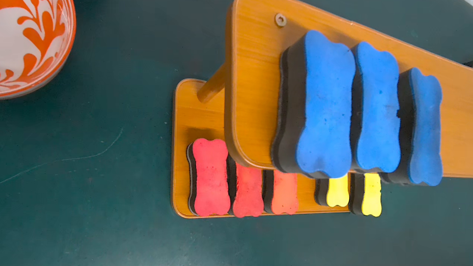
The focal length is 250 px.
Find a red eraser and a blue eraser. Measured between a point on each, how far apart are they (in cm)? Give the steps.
Red eraser: pixel (207, 153), depth: about 24.5 cm
Blue eraser: pixel (376, 122), depth: about 14.3 cm
Gap in the image plane: about 10.3 cm
Depth gap = 24.5 - 14.3 = 10.2 cm
Distance = sqrt(gap in the image plane^2 + depth gap^2) = sqrt(10.3^2 + 10.2^2) = 14.5 cm
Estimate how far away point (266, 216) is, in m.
0.299
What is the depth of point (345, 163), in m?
0.130
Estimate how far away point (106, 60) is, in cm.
23.7
